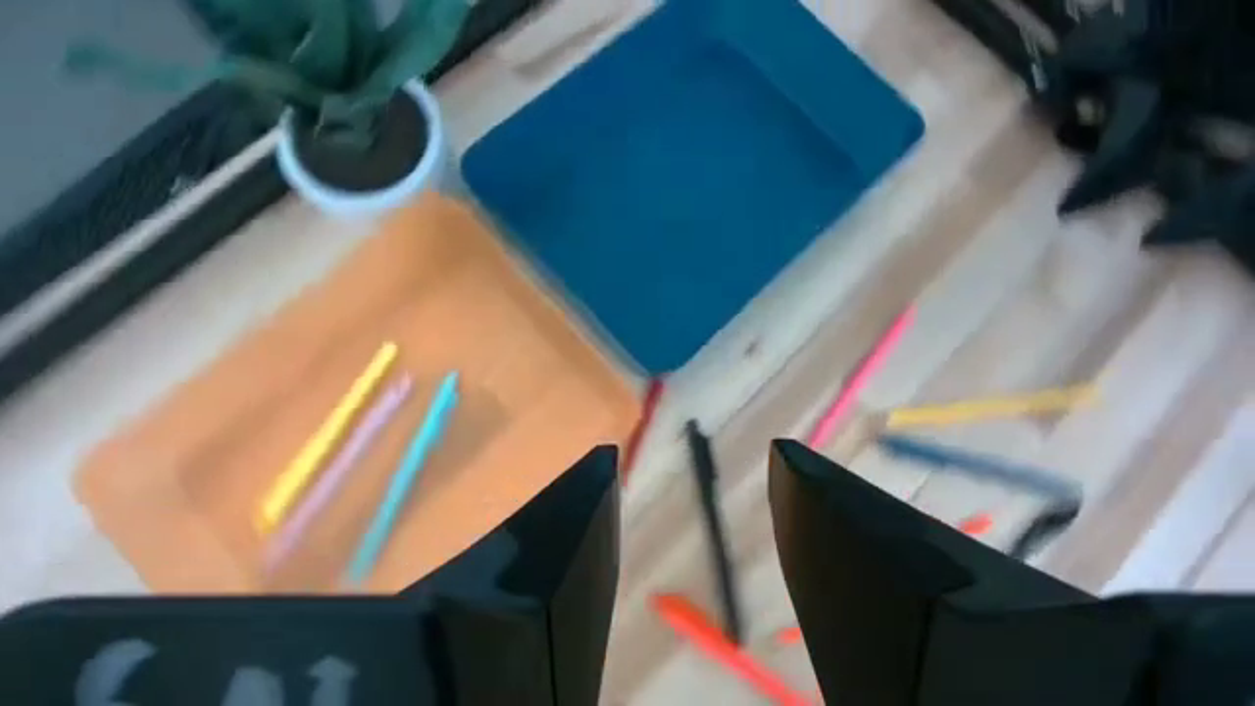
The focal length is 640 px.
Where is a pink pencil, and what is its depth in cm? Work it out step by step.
Location: (285, 540)
Edge pixels: (265, 567), (407, 377)
Span in the image = sqrt((407 - 265)**2 + (567 - 377)**2) = 237 px
Real span ~ 14.1 cm
Distance = focal length * real span / span in the image = 640 * 14.1 / 237 = 38.1 cm
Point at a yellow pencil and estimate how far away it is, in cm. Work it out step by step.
Location: (299, 473)
Edge pixels: (259, 526), (395, 343)
Span in the image = sqrt((395 - 259)**2 + (526 - 343)**2) = 228 px
Real span ~ 13.8 cm
Distance = focal length * real span / span in the image = 640 * 13.8 / 228 = 38.7 cm
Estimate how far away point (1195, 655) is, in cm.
3.5
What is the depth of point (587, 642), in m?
0.075
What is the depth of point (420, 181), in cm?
36.6
